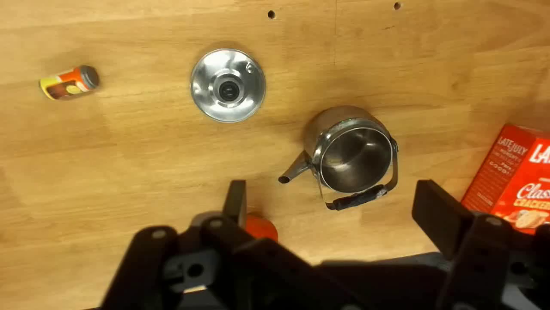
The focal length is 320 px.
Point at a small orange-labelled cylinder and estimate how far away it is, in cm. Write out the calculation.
Position in the image: (68, 82)
Endpoints: (66, 72), (73, 95)
Span in pixels = √((73 − 66)² + (95 − 72)²) = 24 px
Physical span ≈ 2.6 cm
Distance = focal length × physical span / span in pixels = 320 × 2.6 / 24 = 34.7 cm
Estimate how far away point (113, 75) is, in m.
0.385
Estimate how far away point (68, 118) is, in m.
0.401
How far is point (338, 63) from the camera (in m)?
0.420
